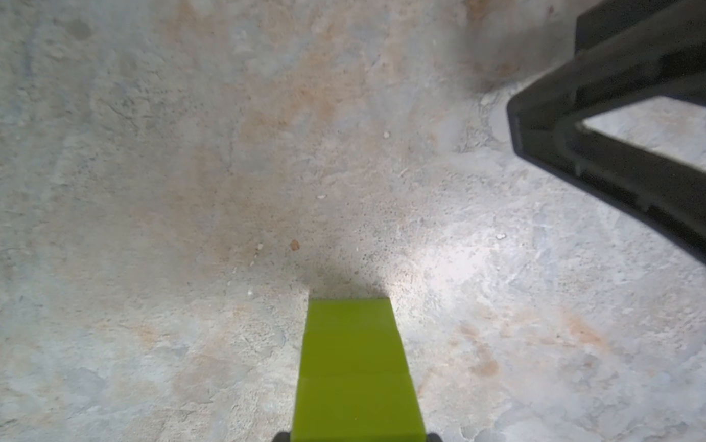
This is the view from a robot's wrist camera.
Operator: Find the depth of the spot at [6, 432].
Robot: 13.7 centimeters
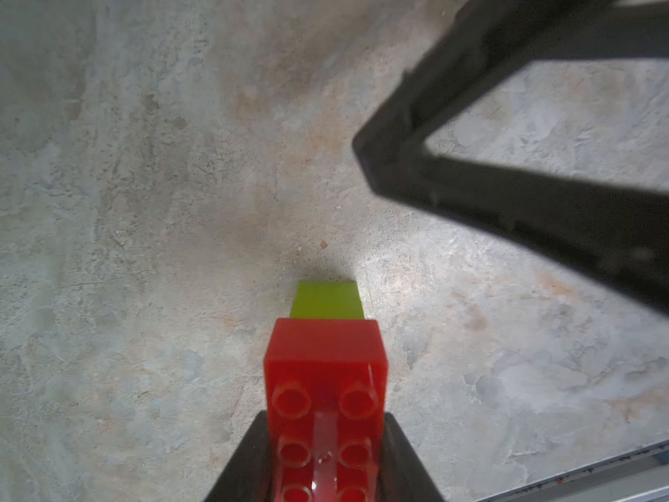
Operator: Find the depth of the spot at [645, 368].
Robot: 16.3 centimeters
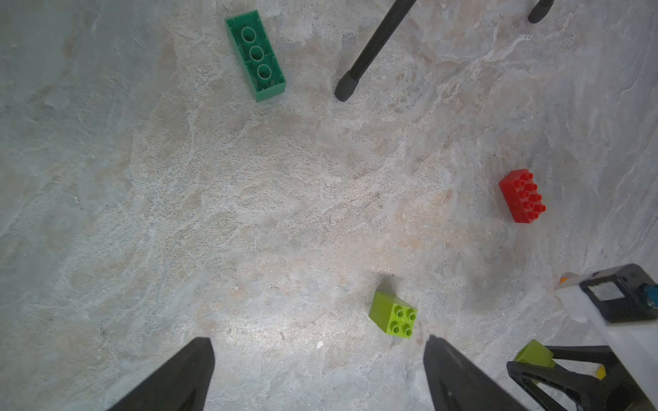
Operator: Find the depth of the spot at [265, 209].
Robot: 23.3 centimeters
